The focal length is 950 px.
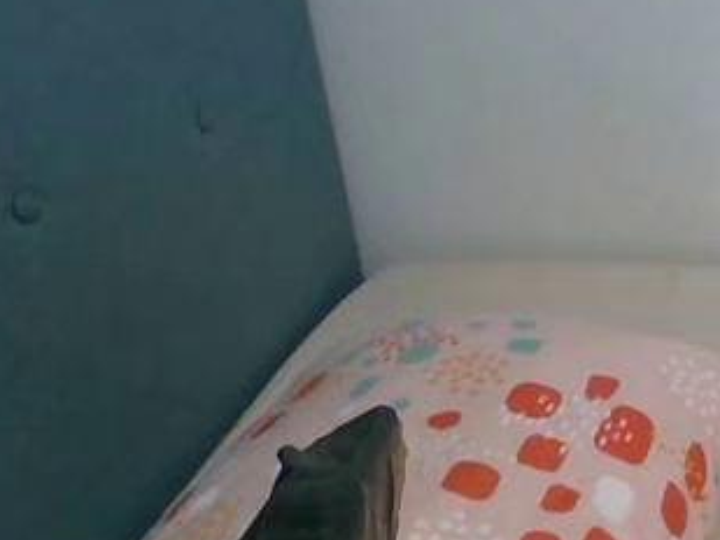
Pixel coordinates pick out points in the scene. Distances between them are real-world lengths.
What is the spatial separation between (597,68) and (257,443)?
498 millimetres

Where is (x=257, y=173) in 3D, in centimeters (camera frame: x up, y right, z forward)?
(8.7, -9.1, 88.8)

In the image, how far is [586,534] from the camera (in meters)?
0.46

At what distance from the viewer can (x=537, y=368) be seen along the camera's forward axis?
575 millimetres

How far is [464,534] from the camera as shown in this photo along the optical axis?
454 millimetres

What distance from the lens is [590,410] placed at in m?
0.53

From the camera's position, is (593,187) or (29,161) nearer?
(29,161)

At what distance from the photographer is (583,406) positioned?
537 millimetres

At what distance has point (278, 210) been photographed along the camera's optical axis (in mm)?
918

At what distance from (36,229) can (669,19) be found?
55.7 centimetres

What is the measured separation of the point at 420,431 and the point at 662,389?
0.500 feet

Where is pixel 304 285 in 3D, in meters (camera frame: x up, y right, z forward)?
(-0.016, -0.054, 0.960)

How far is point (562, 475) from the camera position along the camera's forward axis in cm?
48.5

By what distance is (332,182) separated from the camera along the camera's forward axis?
1.01 meters

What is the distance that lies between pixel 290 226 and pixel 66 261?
0.29 metres

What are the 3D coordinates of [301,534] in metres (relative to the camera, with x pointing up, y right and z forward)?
(-0.022, -0.005, 0.078)

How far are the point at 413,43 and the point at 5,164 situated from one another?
436mm

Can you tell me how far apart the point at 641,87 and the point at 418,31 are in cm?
22.5

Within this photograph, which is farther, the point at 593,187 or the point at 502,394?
the point at 593,187

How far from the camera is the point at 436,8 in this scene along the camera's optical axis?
0.92 metres
